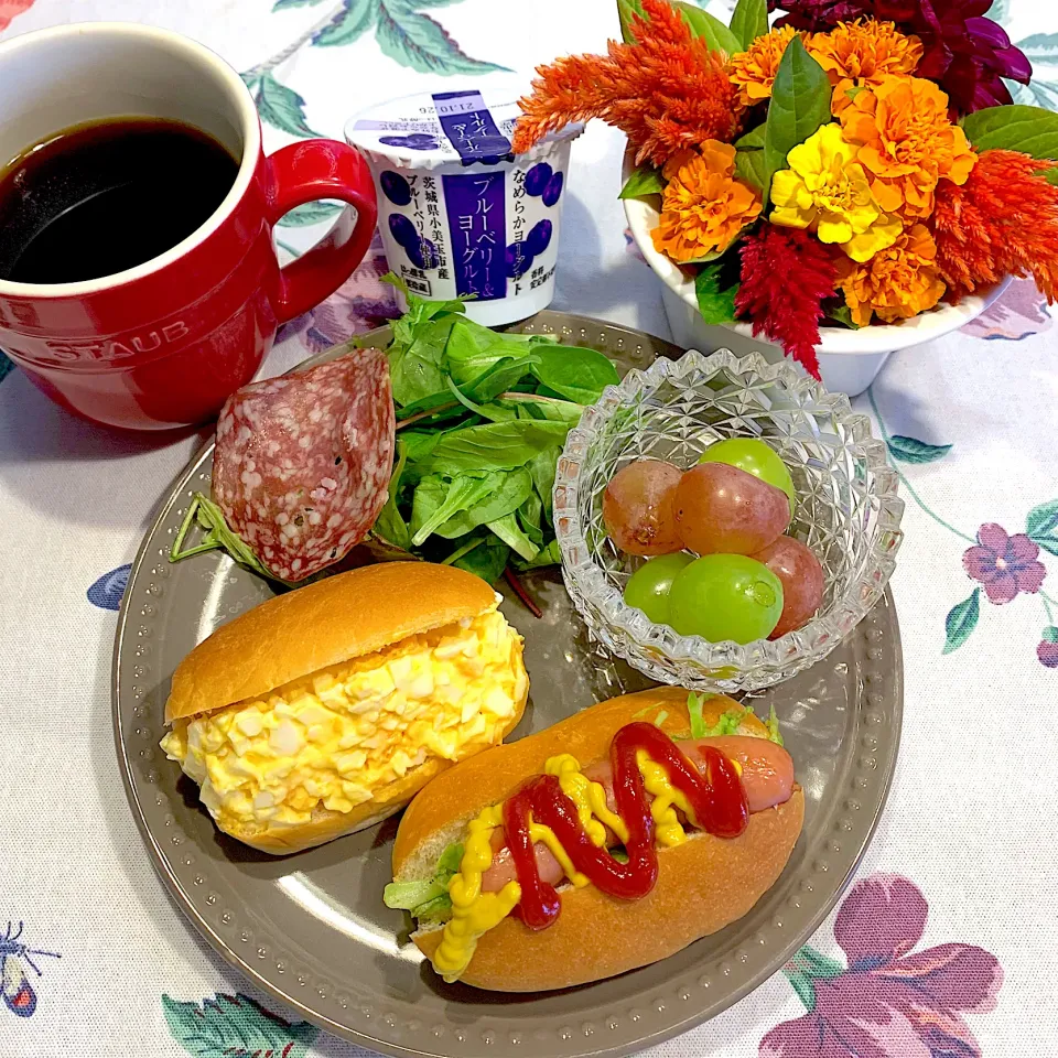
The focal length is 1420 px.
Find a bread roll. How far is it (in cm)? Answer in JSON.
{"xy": [592, 913], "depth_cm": 37.1}
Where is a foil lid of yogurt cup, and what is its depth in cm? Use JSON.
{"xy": [446, 128], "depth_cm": 43.0}
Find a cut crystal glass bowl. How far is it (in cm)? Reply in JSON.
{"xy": [680, 436], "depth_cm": 44.2}
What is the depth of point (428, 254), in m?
0.46
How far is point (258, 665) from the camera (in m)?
0.39
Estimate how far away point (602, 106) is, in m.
0.42
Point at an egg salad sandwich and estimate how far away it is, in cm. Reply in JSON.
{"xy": [343, 701], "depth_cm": 39.0}
